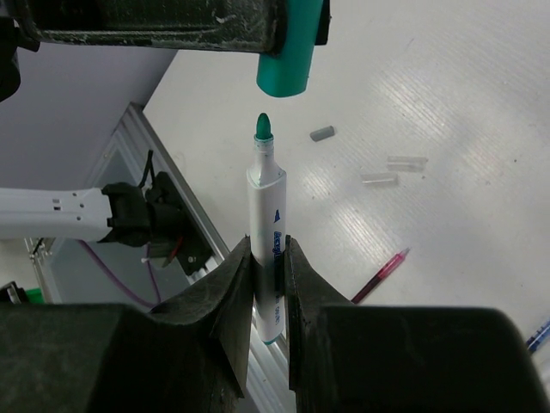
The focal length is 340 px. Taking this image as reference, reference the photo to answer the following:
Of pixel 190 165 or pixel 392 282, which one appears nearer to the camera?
pixel 392 282

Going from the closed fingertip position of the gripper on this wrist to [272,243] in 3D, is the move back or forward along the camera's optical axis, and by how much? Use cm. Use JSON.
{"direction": "back", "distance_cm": 3.3}

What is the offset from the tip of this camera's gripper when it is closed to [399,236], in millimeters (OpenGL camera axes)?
(142, -18, -243)

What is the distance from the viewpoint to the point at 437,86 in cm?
37.8

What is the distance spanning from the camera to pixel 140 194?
0.516 meters

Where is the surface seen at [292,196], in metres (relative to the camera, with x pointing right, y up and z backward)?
(0.015, 0.011, -0.478)

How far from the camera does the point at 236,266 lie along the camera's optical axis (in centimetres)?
10.8

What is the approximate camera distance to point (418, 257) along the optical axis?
37.9 centimetres

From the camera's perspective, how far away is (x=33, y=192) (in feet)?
1.339

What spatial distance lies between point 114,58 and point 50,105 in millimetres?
148

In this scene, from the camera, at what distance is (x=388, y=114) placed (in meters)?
0.408

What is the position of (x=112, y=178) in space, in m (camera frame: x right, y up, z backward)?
(-0.372, 0.058, -0.737)

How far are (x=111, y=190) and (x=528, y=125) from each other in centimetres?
51.1

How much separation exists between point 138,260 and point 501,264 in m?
0.605

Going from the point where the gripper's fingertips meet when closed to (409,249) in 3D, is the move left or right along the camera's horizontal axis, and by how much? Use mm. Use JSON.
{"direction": "right", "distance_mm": 151}

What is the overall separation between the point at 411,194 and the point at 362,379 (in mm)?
386

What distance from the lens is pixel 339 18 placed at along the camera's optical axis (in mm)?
453

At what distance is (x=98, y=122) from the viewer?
70.5 cm

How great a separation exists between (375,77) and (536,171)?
0.205 metres

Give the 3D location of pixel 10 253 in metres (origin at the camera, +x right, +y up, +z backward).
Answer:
(-1.235, -0.222, -1.520)

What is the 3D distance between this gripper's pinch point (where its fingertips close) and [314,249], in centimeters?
31.1

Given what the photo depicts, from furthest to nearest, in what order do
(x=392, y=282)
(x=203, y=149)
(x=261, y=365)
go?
(x=203, y=149)
(x=261, y=365)
(x=392, y=282)

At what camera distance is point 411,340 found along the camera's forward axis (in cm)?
3.2

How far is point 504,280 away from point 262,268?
313 mm

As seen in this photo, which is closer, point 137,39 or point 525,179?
point 137,39

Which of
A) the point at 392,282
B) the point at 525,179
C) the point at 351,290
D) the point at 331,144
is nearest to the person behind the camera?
the point at 525,179

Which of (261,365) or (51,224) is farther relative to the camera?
(261,365)
